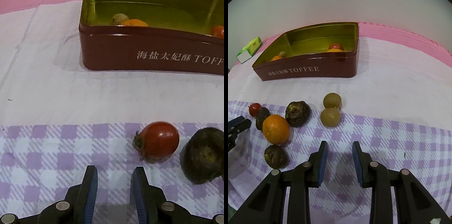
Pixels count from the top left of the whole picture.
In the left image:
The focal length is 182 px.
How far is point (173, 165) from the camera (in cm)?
13.3
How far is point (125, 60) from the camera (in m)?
0.168
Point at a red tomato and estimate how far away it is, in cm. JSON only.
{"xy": [159, 142], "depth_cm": 12.0}
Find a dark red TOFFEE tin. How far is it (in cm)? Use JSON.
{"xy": [172, 57], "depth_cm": 16.5}
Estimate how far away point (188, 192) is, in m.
0.122
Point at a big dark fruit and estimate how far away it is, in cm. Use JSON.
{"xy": [207, 154], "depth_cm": 11.5}
